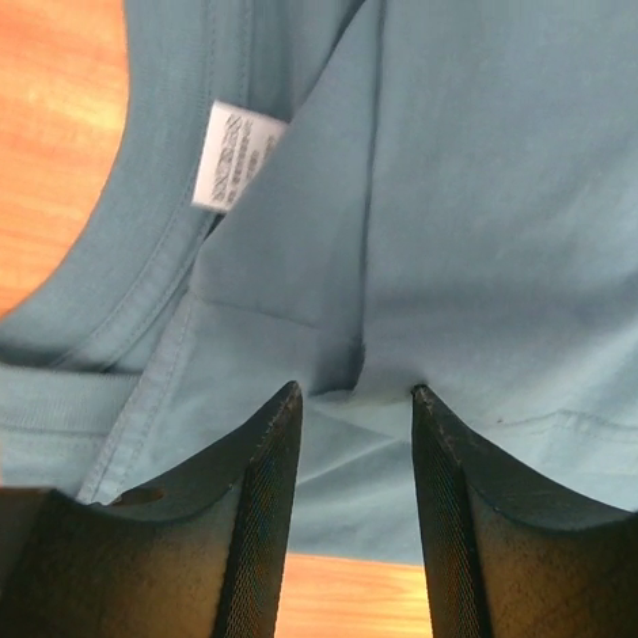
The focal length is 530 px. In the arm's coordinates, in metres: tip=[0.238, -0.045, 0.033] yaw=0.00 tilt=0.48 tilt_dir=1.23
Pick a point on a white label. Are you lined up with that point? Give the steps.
White label: at (243, 136)
Going straight down, the gripper lands at: (346, 372)
Offset right in the image ≈ -0.026 m
Offset up in the image ≈ 0.069 m
Image right, in the arm's axes = (cos(yaw), sin(yaw)) = (cos(0.00), sin(0.00)) = (1.000, 0.000)
Image up, in the arm's axes = (-sin(yaw), cos(yaw)) = (0.000, 1.000)
Move = offset right * image right + offset up * image up = -0.026 * (1.000, 0.000) + 0.069 * (0.000, 1.000) = (-0.026, 0.069) m
Goal = tip + move = (0.238, -0.045) + (-0.026, 0.069) = (0.212, 0.024) m
Length of the move = sqrt((-0.026)^2 + 0.069^2) = 0.074 m
Lined up (within 0.02 m)? 0.074 >= 0.02, so no
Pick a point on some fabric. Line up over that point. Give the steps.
Fabric: at (515, 207)
Going straight down, the gripper lands at: (346, 372)
Offset right in the image ≈ 0.049 m
Offset up in the image ≈ 0.050 m
Image right, in the arm's axes = (cos(yaw), sin(yaw)) = (cos(0.00), sin(0.00)) = (1.000, 0.000)
Image up, in the arm's axes = (-sin(yaw), cos(yaw)) = (0.000, 1.000)
Move = offset right * image right + offset up * image up = 0.049 * (1.000, 0.000) + 0.050 * (0.000, 1.000) = (0.049, 0.050) m
Goal = tip + move = (0.238, -0.045) + (0.049, 0.050) = (0.287, 0.005) m
Length of the move = sqrt(0.049^2 + 0.050^2) = 0.070 m
Lined up before the move (within 0.02 m)? 0.070 >= 0.02, so no
